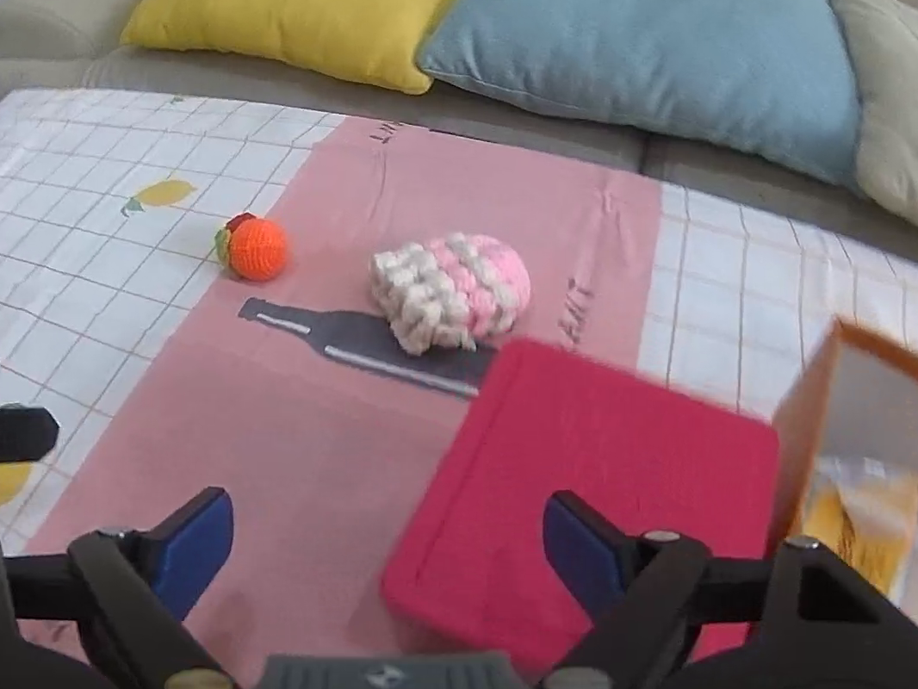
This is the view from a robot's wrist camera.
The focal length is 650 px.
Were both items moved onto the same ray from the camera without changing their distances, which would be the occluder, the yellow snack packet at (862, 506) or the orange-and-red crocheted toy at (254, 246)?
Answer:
the yellow snack packet
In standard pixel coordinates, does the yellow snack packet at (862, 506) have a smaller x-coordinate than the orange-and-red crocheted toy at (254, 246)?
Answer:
no
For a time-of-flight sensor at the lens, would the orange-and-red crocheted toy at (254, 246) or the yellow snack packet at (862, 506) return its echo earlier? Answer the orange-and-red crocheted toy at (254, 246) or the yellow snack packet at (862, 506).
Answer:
the yellow snack packet
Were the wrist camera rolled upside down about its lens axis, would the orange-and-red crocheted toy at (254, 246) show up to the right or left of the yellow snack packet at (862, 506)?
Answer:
right
